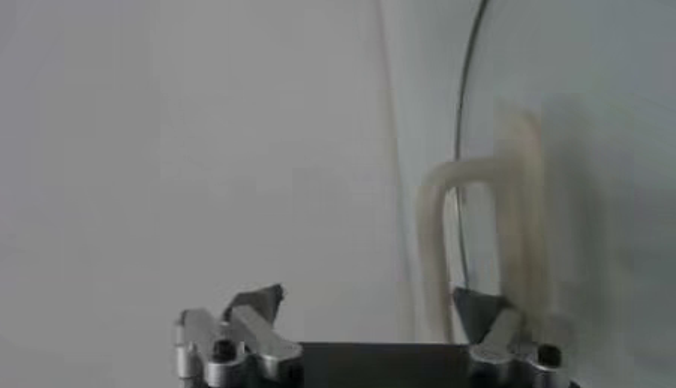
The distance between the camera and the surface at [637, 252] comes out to 16.9 cm.
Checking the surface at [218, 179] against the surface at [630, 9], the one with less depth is the surface at [630, 9].
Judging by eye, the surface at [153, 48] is 51.0 cm from the camera.
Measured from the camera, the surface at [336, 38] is 51.5 cm away.
